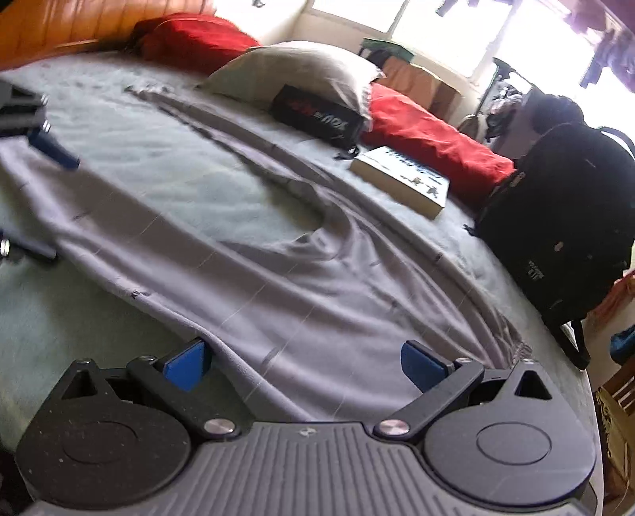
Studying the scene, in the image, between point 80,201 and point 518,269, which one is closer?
point 80,201

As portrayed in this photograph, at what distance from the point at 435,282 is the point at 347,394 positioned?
0.184m

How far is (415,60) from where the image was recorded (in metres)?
1.759

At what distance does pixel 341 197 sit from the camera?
1.192ft

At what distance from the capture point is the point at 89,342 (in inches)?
5.31

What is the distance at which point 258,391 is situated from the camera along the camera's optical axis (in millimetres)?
134

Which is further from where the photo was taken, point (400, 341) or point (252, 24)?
point (252, 24)

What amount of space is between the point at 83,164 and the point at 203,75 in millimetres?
713

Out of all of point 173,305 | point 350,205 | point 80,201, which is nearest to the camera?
point 173,305

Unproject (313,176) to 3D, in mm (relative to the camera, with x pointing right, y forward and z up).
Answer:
(7, 382, 130)

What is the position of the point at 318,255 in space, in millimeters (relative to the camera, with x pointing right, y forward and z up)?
(9, 252, 16)

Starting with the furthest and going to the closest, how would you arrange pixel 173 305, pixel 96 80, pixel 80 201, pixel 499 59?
pixel 499 59 > pixel 96 80 > pixel 80 201 > pixel 173 305

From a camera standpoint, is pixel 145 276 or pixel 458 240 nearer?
pixel 145 276

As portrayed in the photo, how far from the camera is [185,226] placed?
0.216 metres

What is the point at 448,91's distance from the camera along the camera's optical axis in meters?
1.408

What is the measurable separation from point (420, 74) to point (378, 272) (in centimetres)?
172.8

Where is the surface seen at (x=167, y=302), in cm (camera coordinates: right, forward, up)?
(-8.7, 16.7, -1.8)

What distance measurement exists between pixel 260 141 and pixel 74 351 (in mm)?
373

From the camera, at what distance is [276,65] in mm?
602

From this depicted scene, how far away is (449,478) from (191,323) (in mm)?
132

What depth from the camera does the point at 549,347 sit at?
0.357m

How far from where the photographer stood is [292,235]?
27.8 cm

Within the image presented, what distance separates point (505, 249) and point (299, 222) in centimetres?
46.4
